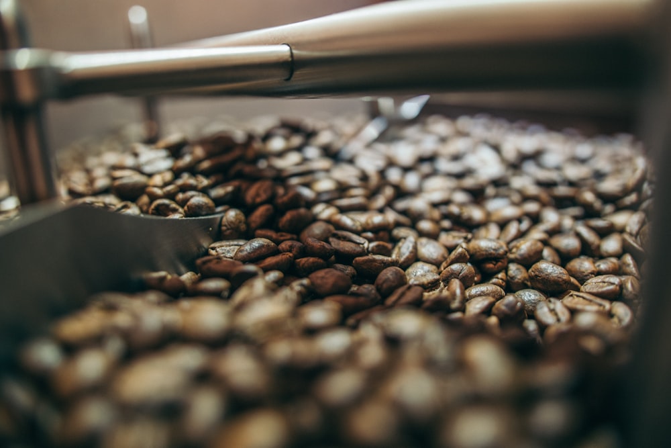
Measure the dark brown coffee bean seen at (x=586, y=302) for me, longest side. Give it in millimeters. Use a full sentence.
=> A ruler laid along the dark brown coffee bean seen at (x=586, y=302) would read about 10 mm.
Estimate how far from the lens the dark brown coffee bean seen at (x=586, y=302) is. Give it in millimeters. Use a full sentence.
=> From where the picture was taken, the dark brown coffee bean seen at (x=586, y=302) is about 121 mm away.
